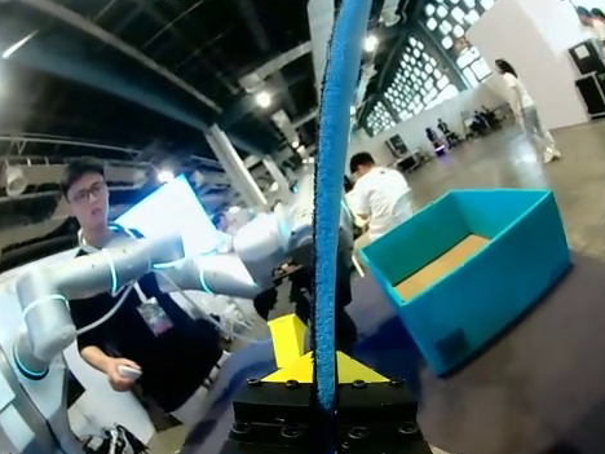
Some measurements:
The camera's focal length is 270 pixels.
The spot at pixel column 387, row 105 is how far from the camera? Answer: 700.2 centimetres
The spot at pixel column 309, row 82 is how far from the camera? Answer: 667.5 centimetres
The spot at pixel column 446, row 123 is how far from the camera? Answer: 636.0 centimetres
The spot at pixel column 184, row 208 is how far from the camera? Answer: 192.5 centimetres
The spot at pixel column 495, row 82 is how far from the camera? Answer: 437.9 centimetres
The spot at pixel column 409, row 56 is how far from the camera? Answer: 618.4 centimetres
